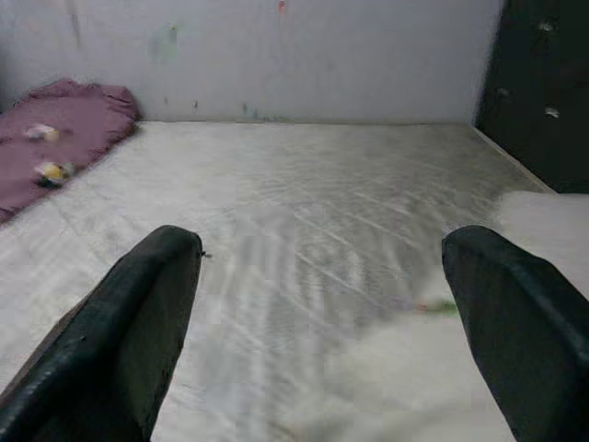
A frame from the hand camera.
closer one? pixel <206, 168> / pixel <26, 335>
Options: pixel <26, 335> | pixel <206, 168>
pixel <26, 335>

How far is pixel <228, 249> to pixel <130, 133>?
Options: 19.8 cm | 157.6 cm | 39.6 cm | 78.9 cm
78.9 cm

What's the depth of pixel <239, 266> in this frame?
Options: 65.9 cm | 134.4 cm
65.9 cm

